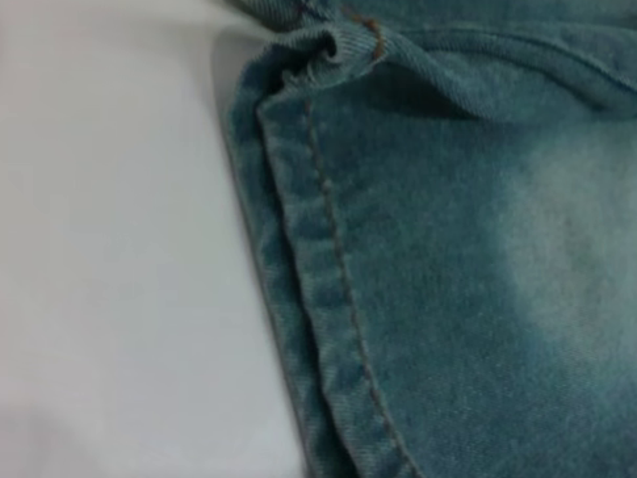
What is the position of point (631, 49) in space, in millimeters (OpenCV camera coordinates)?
(102, -62, 261)

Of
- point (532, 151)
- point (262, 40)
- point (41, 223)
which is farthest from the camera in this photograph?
point (532, 151)

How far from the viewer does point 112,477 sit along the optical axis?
6.24 inches

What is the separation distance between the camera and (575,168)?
10.88 inches

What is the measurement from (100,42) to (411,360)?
0.109 metres

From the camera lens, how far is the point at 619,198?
29.0 cm

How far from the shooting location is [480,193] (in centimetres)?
24.1

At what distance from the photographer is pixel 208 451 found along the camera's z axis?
6.80 inches

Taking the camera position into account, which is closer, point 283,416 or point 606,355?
point 283,416

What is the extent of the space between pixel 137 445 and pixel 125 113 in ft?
0.231

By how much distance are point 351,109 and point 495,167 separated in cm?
5.9

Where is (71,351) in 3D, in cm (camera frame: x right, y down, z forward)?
(-4.8, 2.2, 15.8)

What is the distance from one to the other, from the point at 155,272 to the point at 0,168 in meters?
0.037

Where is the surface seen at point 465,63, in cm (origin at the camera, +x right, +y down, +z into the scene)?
(4.0, -4.8, 21.7)

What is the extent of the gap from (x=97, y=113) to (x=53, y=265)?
3.5 cm

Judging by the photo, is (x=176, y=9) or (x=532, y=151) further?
(x=532, y=151)

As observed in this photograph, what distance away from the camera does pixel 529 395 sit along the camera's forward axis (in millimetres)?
237

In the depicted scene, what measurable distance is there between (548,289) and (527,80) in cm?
6.7

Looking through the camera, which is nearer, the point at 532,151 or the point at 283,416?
the point at 283,416

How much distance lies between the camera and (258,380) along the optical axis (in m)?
0.184

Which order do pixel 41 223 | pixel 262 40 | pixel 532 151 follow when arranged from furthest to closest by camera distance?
pixel 532 151
pixel 262 40
pixel 41 223

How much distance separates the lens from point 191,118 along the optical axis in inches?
7.33

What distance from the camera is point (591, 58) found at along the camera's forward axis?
24.6cm
